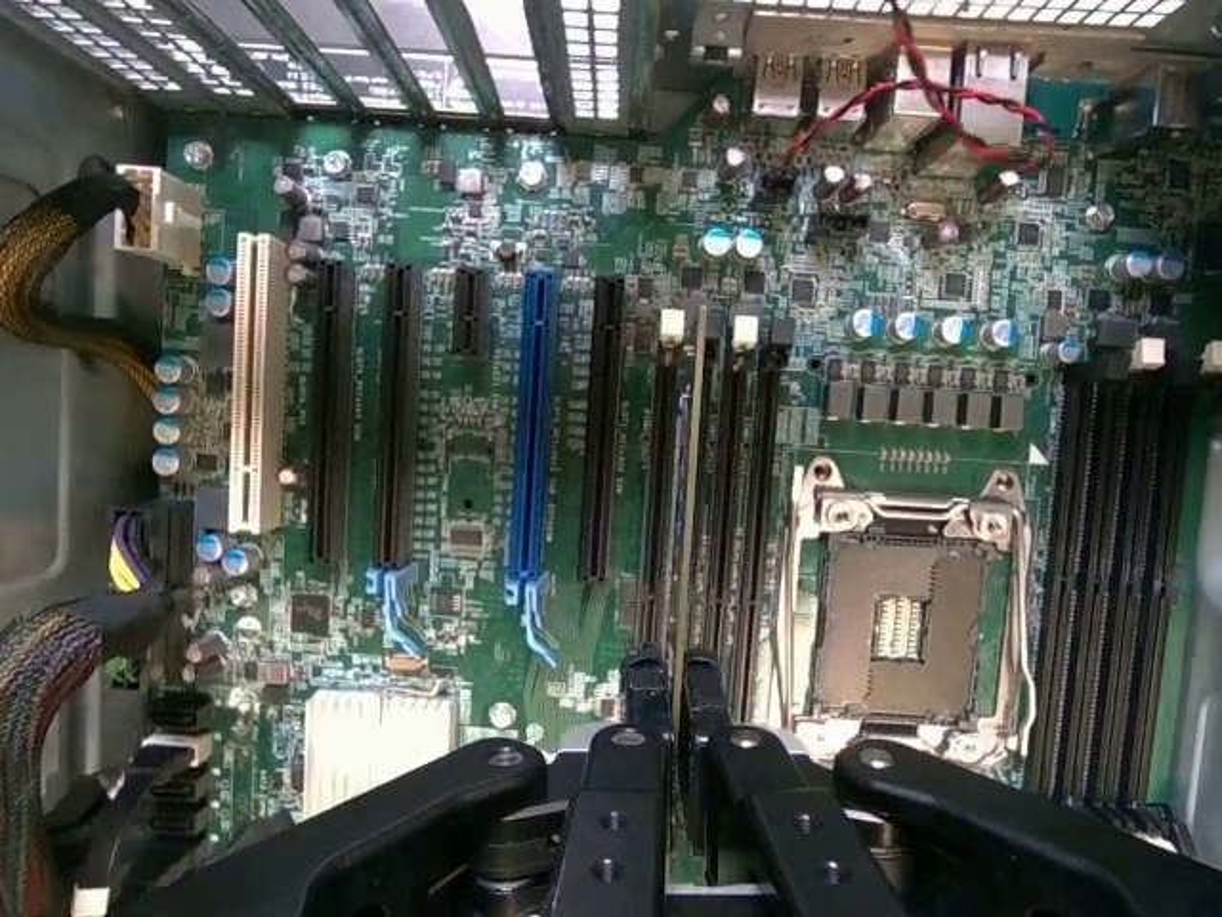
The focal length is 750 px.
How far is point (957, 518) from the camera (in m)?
0.232
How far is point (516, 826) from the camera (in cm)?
9.8
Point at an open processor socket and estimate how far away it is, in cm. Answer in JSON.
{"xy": [907, 612], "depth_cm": 23.4}
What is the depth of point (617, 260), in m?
0.228
